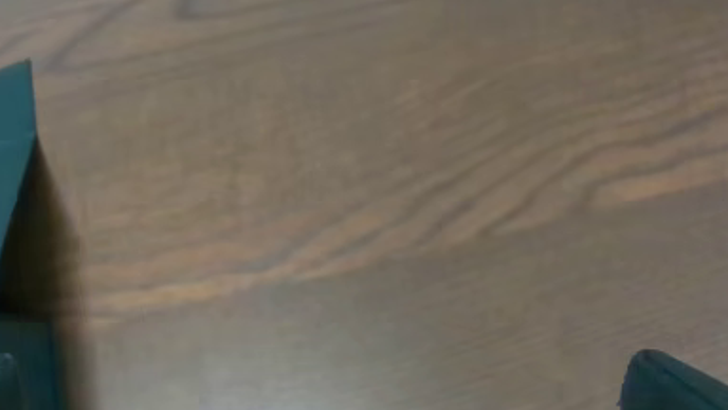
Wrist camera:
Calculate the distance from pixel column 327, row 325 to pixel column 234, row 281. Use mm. 81 millimetres.
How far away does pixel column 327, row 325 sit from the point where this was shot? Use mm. 461 millimetres.
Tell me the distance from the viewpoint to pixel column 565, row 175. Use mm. 458 millimetres.
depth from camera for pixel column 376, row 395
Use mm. 446 millimetres.
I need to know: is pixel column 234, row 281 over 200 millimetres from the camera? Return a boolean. True
